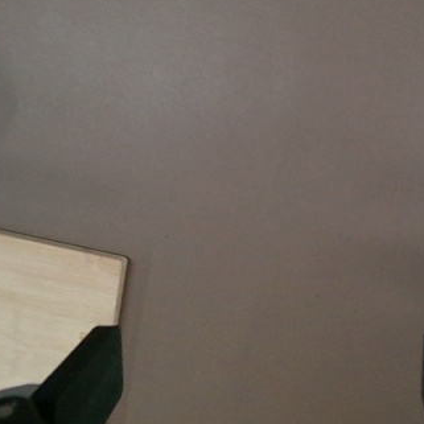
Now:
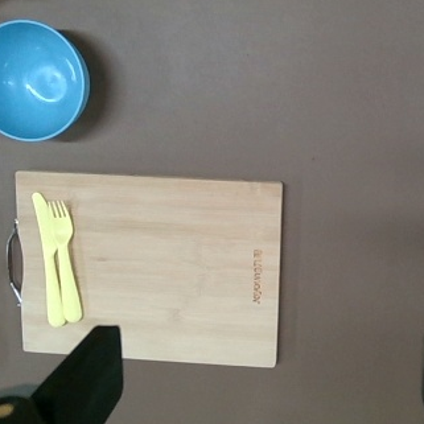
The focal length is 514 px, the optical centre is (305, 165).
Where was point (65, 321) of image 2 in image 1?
out of view
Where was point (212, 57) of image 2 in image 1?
[65, 101]
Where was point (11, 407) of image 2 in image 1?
on the gripper
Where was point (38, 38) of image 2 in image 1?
out of view
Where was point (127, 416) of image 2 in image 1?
out of view
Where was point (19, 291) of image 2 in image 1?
out of view
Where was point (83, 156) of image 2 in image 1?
out of view
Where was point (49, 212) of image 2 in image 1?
out of view
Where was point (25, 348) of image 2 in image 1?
out of view
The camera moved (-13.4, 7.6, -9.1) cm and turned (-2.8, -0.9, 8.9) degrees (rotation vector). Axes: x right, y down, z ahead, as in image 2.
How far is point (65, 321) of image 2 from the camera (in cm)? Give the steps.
Match in image 1: out of view, so can't triangulate
Depth by eye ≈ 64.6 cm
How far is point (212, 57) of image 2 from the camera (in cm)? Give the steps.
Match in image 1: (65, 101)
Lens distortion: small
Corrected for the turn = (65, 101) rotated by (2.8, 0.9, -8.9) degrees = (65, 113)
Parallax in x = 65 - 212 = -147 px
Pixels from centre = 65 - 305 = -240 px
Depth = (focal length · move right - pixels from centre · move ahead) / parallax = (514 · (-13.4) - (-240) · (-9.1)) / (-147) = (-6887.6 - 2184) / (-147) = -9071.6 / (-147) = 61.7 cm
